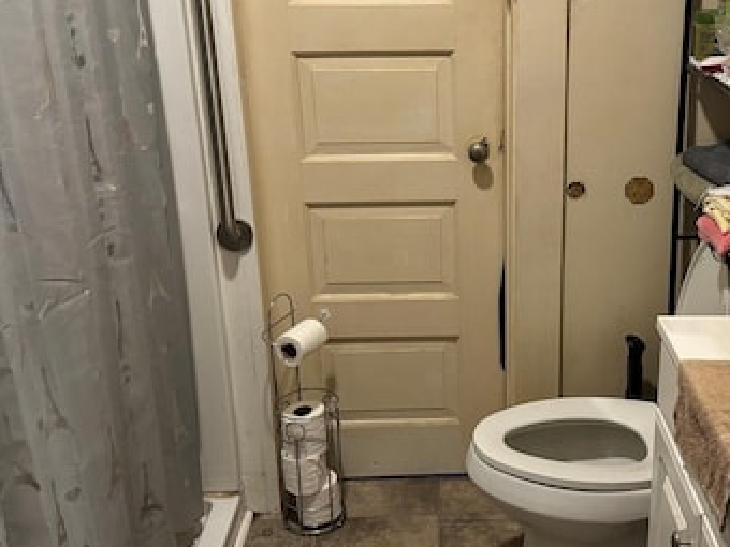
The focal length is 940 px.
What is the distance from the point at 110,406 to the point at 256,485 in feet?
3.10

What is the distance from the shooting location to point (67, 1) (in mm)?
1583

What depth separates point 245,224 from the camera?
2.31 m

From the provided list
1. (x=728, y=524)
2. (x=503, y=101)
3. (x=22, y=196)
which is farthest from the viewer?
(x=503, y=101)

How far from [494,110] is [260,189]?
617 millimetres

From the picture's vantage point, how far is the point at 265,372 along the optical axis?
96.0 inches

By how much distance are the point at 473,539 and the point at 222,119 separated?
47.4 inches

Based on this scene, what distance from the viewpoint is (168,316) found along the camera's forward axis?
2.11m

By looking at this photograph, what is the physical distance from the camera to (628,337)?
2.28m

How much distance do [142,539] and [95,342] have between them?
1.66ft

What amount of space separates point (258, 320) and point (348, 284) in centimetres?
25

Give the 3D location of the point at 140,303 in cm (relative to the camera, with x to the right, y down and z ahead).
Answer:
(-43, 6, 187)

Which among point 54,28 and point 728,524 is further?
point 54,28

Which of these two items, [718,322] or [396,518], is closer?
[718,322]

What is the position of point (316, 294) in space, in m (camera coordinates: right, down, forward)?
(-0.12, 0.05, 2.49)

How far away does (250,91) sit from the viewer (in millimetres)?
2299

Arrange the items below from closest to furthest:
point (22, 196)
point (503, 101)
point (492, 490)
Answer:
point (22, 196) → point (492, 490) → point (503, 101)

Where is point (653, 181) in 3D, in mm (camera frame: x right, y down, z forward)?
(688, -220, 2169)

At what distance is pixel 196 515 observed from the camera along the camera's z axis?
2.33m

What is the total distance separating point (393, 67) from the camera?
7.46 feet

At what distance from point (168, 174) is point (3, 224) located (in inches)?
33.7

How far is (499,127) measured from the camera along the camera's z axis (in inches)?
90.5

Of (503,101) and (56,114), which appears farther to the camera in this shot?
(503,101)
